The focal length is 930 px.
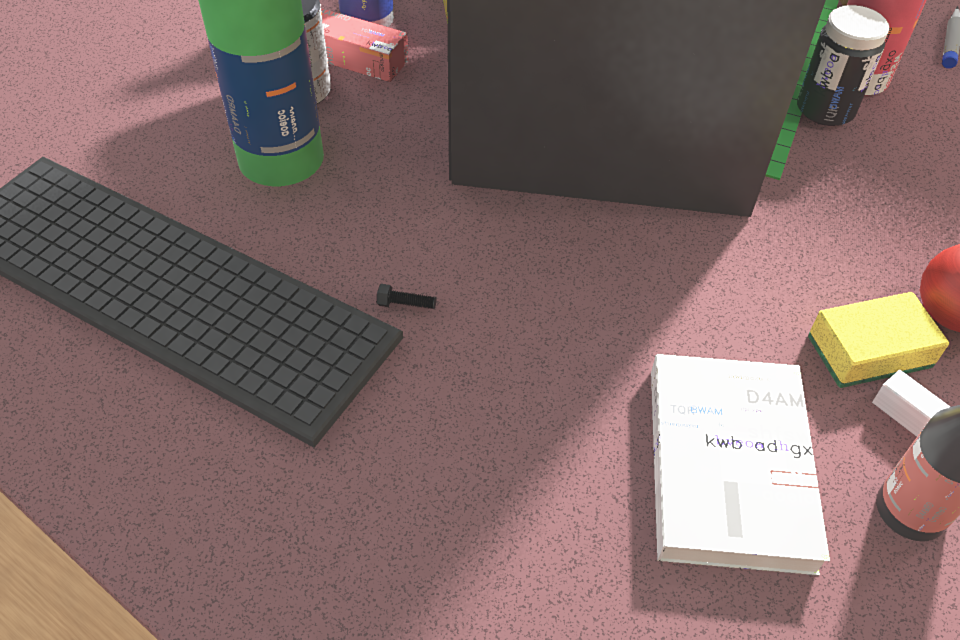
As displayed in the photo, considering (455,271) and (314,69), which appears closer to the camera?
(455,271)

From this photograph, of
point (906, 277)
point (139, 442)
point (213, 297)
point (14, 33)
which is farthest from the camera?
point (14, 33)

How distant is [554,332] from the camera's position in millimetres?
827

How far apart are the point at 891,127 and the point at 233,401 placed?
74.9cm

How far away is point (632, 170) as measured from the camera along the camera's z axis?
893mm

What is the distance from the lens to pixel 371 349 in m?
0.790

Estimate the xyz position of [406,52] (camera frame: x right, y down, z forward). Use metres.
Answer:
(-0.084, -0.304, 1.058)

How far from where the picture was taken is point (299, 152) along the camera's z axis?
915 mm

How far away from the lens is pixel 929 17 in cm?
114.6

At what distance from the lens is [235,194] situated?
92.9 centimetres

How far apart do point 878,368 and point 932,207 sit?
9.74 inches

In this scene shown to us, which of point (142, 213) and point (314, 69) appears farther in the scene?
point (314, 69)

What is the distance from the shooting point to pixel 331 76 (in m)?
1.051

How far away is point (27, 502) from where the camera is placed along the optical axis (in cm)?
71.3

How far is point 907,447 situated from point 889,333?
9.7 cm

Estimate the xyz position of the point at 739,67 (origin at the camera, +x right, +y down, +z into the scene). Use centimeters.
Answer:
(22.0, -21.4, 78.9)

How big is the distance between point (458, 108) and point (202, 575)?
463mm
